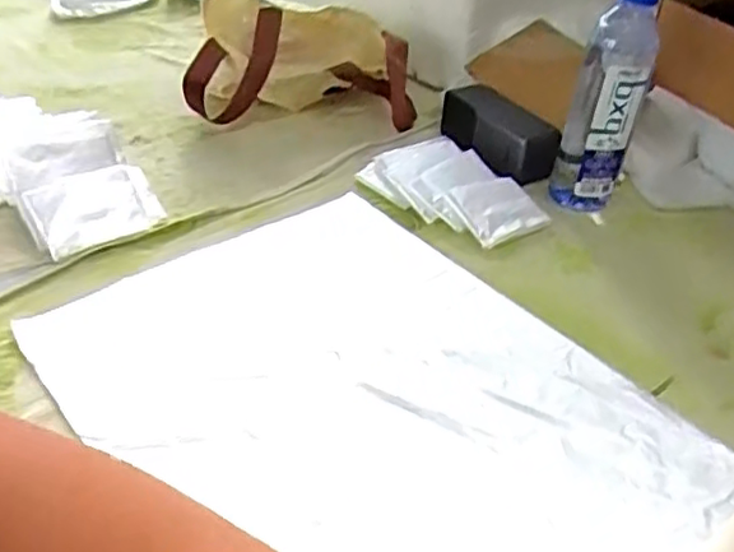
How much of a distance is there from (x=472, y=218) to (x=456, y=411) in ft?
0.734

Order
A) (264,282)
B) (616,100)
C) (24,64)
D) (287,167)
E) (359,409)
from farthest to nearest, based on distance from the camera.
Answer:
(24,64) → (287,167) → (616,100) → (264,282) → (359,409)

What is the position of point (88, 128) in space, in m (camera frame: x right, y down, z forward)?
(-0.237, -0.126, 0.655)

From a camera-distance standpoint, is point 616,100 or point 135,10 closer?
point 616,100

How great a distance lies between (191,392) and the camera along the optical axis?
0.494m

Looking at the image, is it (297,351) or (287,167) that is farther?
(287,167)

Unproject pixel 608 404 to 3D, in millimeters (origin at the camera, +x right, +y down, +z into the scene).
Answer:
(162, 86, 507)

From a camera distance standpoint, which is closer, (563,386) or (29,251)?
(563,386)

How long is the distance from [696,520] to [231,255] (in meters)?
0.382

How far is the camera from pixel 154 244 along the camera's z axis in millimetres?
624

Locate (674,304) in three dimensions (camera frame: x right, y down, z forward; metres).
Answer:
(0.248, 0.023, 0.606)

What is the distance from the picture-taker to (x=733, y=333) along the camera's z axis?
57.9 centimetres

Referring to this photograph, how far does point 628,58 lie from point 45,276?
50.5 centimetres

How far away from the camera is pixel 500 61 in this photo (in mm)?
841

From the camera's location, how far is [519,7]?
86.4cm

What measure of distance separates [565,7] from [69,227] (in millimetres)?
616

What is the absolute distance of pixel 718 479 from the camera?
45.9 cm

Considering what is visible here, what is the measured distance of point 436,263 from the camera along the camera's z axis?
25.06 inches

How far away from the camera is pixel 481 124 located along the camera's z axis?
779 mm

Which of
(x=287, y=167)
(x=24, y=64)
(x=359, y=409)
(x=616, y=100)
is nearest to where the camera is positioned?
(x=359, y=409)

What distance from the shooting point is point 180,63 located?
89.8cm

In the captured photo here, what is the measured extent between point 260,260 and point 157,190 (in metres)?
0.158

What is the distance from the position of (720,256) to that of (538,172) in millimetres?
184
